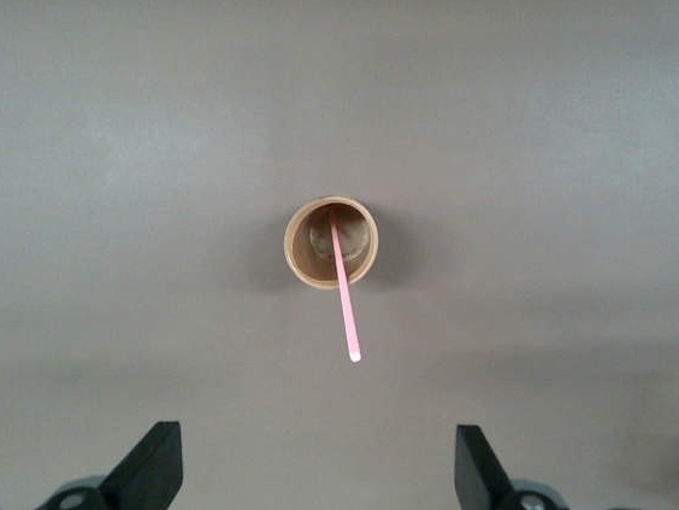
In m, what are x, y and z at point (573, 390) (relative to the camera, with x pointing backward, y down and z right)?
(-0.534, 0.159, 0.276)

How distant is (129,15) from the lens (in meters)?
0.512

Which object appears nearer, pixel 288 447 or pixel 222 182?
pixel 222 182

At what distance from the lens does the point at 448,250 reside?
52.2cm

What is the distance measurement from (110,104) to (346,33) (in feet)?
0.892

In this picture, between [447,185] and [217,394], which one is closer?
[447,185]

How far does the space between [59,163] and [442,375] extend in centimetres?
50.2

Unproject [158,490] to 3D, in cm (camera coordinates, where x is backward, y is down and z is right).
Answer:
(-13.3, 6.7, -5.2)

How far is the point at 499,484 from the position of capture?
0.112m

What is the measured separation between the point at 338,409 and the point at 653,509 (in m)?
0.405

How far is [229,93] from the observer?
516mm

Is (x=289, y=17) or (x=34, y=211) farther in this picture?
(x=34, y=211)

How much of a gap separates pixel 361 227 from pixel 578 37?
0.304 metres

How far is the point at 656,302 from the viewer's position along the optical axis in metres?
0.515

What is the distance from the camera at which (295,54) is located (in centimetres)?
50.6

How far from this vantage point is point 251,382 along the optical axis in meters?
0.556

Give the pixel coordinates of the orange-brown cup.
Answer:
[325, 241]

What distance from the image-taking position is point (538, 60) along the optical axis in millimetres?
492
